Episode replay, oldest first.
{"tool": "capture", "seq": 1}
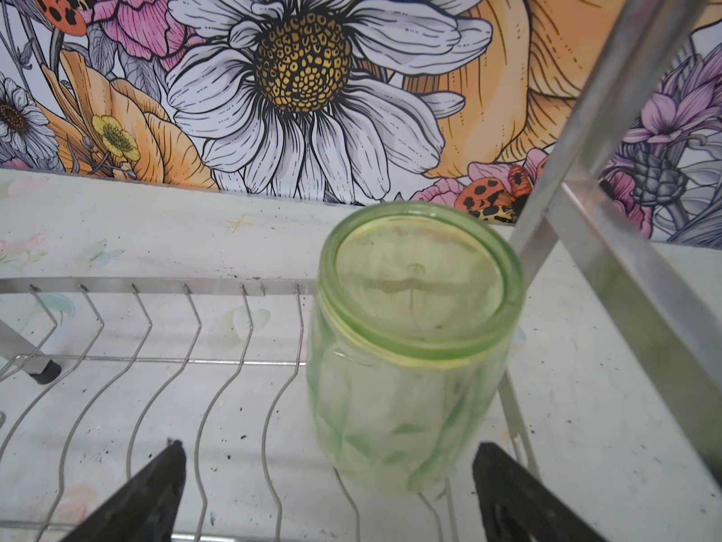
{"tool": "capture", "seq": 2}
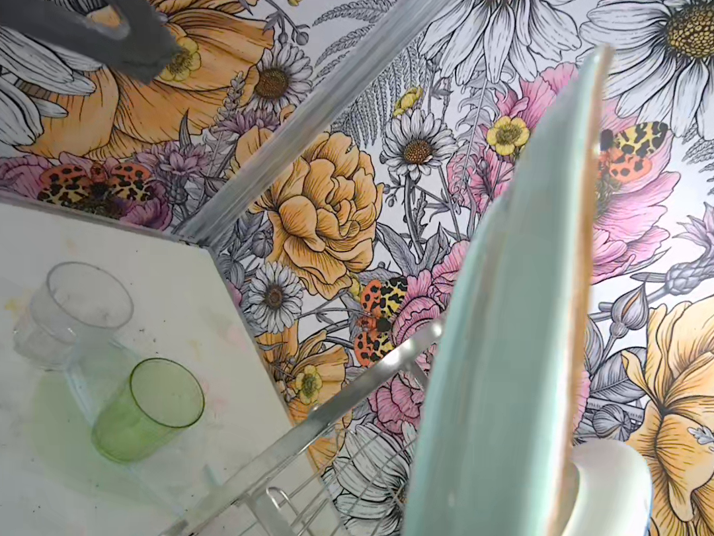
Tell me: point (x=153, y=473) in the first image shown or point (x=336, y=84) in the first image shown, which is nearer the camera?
Point (x=153, y=473) in the first image shown is closer to the camera.
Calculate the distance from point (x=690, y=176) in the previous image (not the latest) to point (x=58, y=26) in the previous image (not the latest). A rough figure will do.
About 66 centimeters apart.
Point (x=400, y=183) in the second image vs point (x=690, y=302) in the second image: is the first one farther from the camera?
Yep
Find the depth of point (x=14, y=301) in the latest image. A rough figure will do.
I'd say 57 centimeters.
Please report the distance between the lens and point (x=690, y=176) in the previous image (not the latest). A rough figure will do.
Depth: 33 centimeters.
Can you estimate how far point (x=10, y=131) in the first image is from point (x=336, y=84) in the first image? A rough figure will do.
Roughly 51 centimeters in a straight line.
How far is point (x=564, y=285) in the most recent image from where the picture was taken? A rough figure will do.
Estimated at 6 centimeters.
